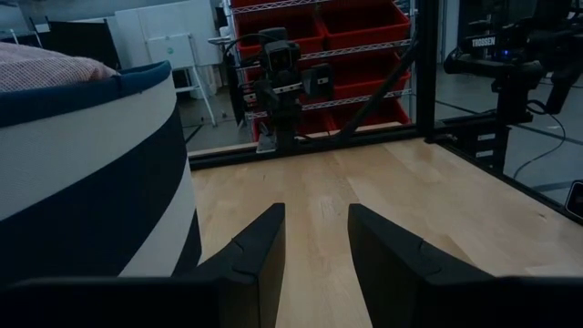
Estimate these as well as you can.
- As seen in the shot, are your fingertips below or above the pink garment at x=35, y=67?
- Below
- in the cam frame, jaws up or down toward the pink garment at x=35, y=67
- Up
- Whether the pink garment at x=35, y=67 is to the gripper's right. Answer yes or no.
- No
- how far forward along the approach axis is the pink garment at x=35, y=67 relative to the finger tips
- 2.0 cm
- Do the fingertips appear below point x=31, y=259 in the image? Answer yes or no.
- No
